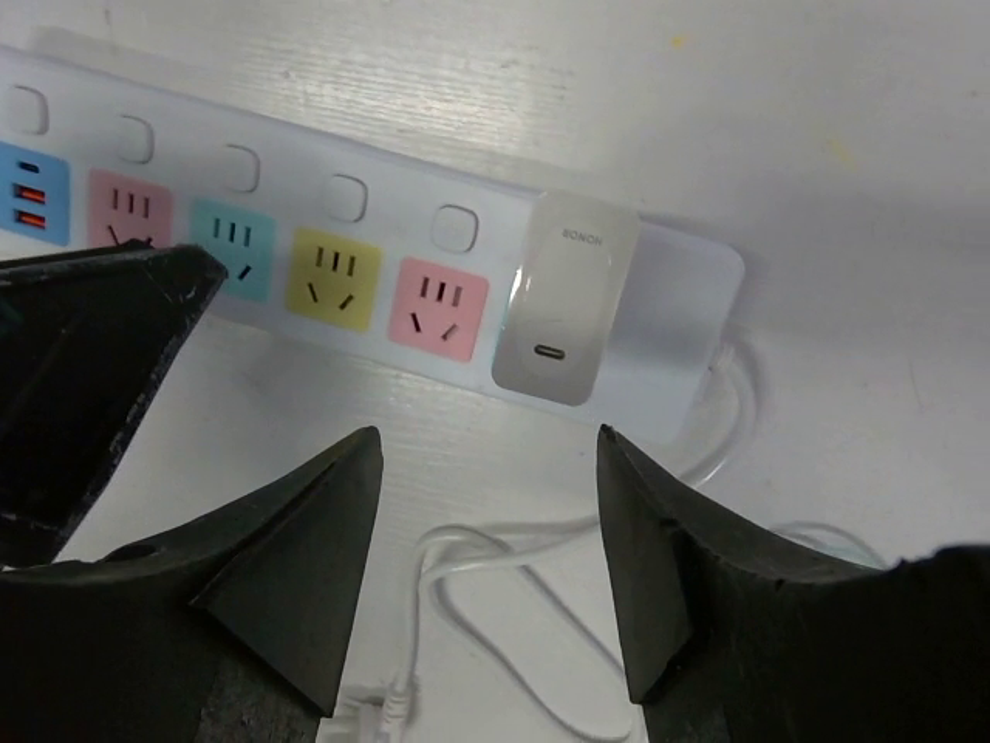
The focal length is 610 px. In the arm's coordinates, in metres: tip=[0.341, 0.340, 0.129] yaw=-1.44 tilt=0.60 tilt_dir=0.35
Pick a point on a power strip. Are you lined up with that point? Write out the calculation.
Power strip: at (331, 231)
Where the gripper would land if it went straight down: (538, 336)
Error right in the picture ≈ -0.072 m
Error up in the picture ≈ 0.046 m
Picture right, in the arm's axes = (cos(yaw), sin(yaw)) = (cos(-1.44), sin(-1.44)) = (0.130, -0.991)
Picture up, in the arm's axes = (-sin(yaw), cos(yaw)) = (0.991, 0.130)
Move = error right * picture right + error up * picture up = -0.072 * (0.130, -0.991) + 0.046 * (0.991, 0.130) = (0.036, 0.077) m
Target = tip + move = (0.341, 0.340) + (0.036, 0.077) = (0.377, 0.417) m
Distance to move = sqrt(0.036^2 + 0.077^2) = 0.085 m
Lined up (within 0.02 m)? 0.085 >= 0.02, so no
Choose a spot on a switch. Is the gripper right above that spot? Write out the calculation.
Switch: at (582, 239)
Where the gripper would land if it went straight down: (538, 336)
Error right in the picture ≈ 0.021 m
Error up in the picture ≈ 0.048 m
Picture right, in the arm's axes = (cos(yaw), sin(yaw)) = (cos(-1.44), sin(-1.44)) = (0.130, -0.991)
Picture up, in the arm's axes = (-sin(yaw), cos(yaw)) = (0.991, 0.130)
Move = error right * picture right + error up * picture up = 0.021 * (0.130, -0.991) + 0.048 * (0.991, 0.130) = (0.050, -0.015) m
Target = tip + move = (0.341, 0.340) + (0.050, -0.015) = (0.391, 0.325) m
Distance to move = sqrt(0.050^2 + (-0.015)^2) = 0.052 m
Lined up (within 0.02 m)? 0.052 >= 0.02, so no
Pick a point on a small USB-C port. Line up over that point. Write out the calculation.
Small USB-C port: at (548, 352)
Where the gripper would land if it went straight down: (538, 336)
Error right in the picture ≈ 0.013 m
Error up in the picture ≈ 0.016 m, ignoring height (the point only appears below the landing spot because of the viewpoint)
Picture right, in the arm's axes = (cos(yaw), sin(yaw)) = (cos(-1.44), sin(-1.44)) = (0.130, -0.991)
Picture up, in the arm's axes = (-sin(yaw), cos(yaw)) = (0.991, 0.130)
Move = error right * picture right + error up * picture up = 0.013 * (0.130, -0.991) + 0.016 * (0.991, 0.130) = (0.018, -0.011) m
Target = tip + move = (0.341, 0.340) + (0.018, -0.011) = (0.359, 0.329) m
Distance to move = sqrt(0.018^2 + (-0.011)^2) = 0.021 m
Lined up before moving (within 0.02 m)? 0.021 >= 0.02, so no
